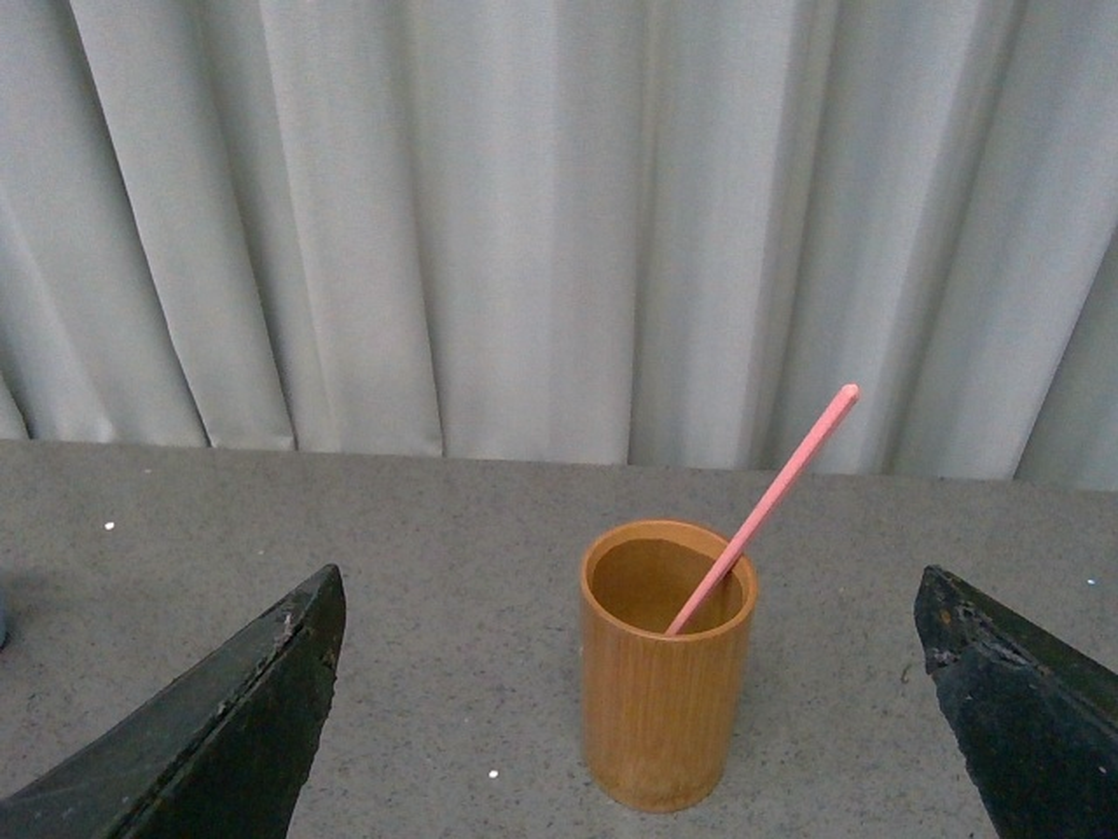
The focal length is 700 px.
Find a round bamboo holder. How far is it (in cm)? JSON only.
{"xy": [666, 701], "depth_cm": 31.3}
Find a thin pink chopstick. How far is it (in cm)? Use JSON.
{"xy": [771, 499], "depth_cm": 31.1}
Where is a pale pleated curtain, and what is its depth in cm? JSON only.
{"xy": [523, 210], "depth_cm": 53.3}
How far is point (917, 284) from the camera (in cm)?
54.8
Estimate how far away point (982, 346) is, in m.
0.60
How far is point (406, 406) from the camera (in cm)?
62.0
